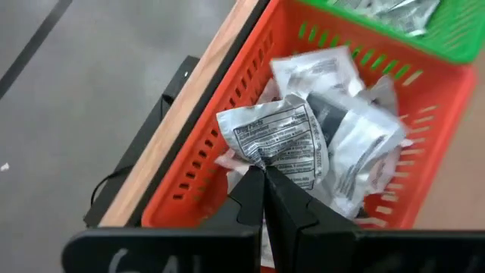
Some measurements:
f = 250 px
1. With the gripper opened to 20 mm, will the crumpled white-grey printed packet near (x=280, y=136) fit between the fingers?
No.
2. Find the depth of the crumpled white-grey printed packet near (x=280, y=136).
0.099 m.
